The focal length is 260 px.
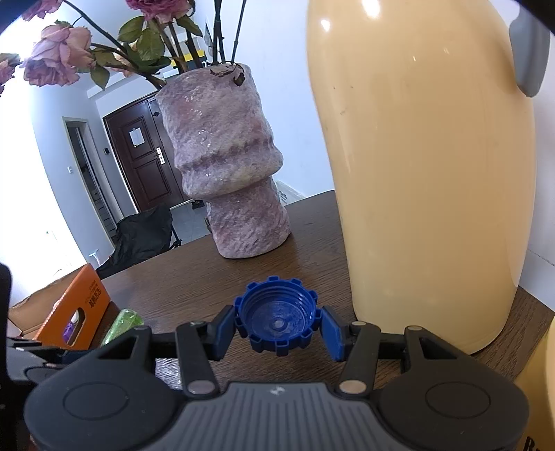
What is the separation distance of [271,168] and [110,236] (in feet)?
11.639

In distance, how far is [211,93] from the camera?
8.81 inches

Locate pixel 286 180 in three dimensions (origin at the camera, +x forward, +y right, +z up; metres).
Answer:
(1.119, 0.034, 0.308)

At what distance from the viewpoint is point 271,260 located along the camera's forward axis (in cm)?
30.8

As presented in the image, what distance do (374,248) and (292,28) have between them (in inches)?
25.38

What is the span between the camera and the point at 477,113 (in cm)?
6.6

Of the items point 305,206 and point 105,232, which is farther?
point 105,232

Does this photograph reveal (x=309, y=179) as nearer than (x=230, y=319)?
No

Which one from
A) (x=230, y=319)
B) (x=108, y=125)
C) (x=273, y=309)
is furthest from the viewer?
(x=108, y=125)

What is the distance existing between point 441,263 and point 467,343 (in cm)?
6.6

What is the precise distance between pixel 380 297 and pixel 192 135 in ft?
0.772

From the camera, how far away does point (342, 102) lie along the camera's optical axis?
0.340ft

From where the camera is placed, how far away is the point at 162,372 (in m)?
0.183

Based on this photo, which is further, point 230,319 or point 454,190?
point 230,319

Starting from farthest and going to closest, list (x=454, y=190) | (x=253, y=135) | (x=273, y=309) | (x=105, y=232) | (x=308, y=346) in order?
(x=105, y=232) → (x=253, y=135) → (x=308, y=346) → (x=273, y=309) → (x=454, y=190)

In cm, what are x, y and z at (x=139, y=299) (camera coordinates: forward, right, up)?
(31.4, -19.1, -6.7)

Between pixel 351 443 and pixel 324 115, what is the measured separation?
142 millimetres

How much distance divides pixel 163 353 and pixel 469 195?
0.451 feet

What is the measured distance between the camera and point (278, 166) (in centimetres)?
28.8

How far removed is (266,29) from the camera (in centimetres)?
58.3

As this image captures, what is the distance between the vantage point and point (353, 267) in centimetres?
16.8

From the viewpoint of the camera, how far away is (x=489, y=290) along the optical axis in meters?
0.102

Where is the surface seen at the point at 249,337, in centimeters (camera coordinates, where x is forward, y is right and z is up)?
(12.4, -1.5, -4.4)
